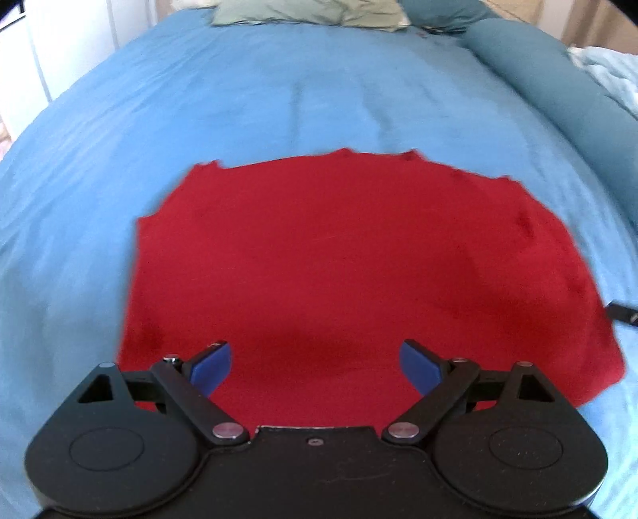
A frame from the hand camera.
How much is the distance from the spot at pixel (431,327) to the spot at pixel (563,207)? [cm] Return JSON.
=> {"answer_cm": 31.2}
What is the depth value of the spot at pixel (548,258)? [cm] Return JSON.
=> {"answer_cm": 23.3}
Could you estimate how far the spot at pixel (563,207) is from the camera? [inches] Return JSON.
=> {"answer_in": 11.6}
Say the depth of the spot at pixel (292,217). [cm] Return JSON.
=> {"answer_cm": 23.6}
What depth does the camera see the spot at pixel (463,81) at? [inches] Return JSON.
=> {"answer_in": 18.9}
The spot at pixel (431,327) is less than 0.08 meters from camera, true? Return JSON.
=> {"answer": false}
